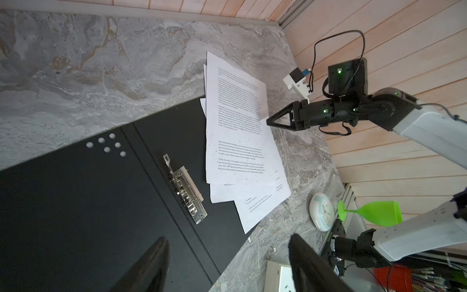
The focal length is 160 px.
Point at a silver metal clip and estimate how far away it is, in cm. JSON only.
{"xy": [187, 190], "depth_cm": 29.7}
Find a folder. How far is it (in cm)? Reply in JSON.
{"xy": [91, 202], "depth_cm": 22.5}
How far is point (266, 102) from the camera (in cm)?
50.2
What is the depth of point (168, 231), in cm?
27.4
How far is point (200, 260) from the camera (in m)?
0.30
